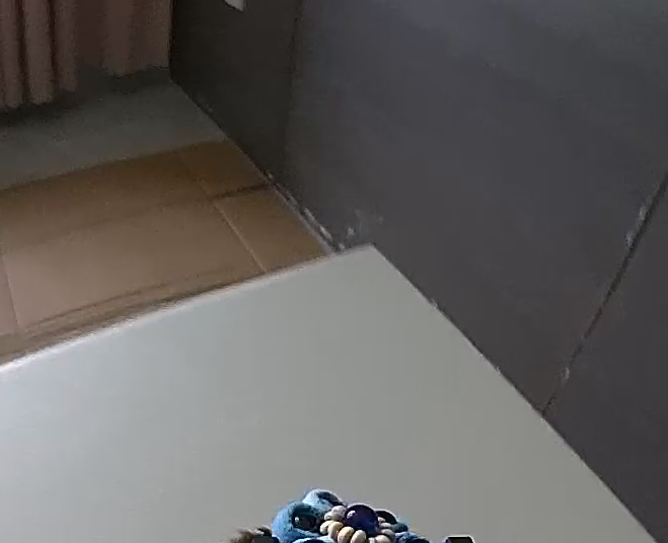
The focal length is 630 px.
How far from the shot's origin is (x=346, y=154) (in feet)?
3.324

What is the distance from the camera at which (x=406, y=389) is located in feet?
0.938

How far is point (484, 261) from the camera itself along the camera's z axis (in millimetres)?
787

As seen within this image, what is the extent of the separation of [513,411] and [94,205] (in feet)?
3.444

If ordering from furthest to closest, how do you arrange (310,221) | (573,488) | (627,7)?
(310,221)
(627,7)
(573,488)

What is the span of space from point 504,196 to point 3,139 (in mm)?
1197

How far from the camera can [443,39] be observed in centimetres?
76.1

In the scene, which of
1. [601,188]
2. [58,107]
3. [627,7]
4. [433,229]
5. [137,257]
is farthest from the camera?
[58,107]

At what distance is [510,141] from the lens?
0.705 meters

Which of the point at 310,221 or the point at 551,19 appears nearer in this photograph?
the point at 551,19

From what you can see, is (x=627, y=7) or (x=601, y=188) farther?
(x=601, y=188)

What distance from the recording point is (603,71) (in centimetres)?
57.1

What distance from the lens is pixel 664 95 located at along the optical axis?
51.7 centimetres

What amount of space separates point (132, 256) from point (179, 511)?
0.868 metres

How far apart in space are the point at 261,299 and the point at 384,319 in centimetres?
6.5

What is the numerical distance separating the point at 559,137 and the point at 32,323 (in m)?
0.779

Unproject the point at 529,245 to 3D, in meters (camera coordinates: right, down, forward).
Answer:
(0.228, -0.035, 0.711)

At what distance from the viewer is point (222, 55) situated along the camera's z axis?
1341mm

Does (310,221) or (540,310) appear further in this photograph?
(310,221)

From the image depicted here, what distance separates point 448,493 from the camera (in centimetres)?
24.3

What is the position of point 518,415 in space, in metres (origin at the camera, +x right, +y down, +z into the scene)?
(0.087, 0.066, 0.280)

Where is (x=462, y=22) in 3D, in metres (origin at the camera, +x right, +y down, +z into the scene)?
(0.153, -0.314, 0.722)

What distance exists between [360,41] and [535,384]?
0.561 m
